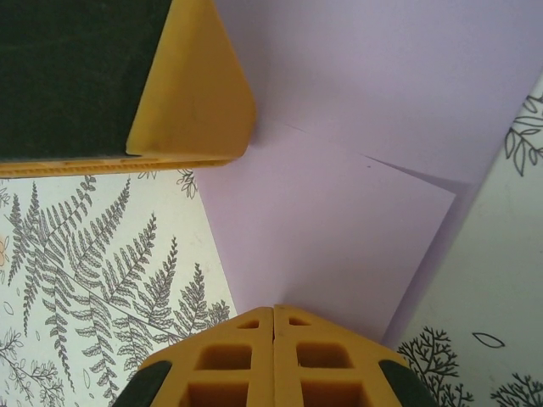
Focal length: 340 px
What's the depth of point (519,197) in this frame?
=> approximately 6.7 cm
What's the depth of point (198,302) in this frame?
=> approximately 11.1 cm
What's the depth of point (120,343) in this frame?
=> approximately 13.1 cm
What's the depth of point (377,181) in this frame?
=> approximately 8.1 cm
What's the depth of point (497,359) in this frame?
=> approximately 7.1 cm
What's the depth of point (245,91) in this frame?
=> approximately 8.4 cm
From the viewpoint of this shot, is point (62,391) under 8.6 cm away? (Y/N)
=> N
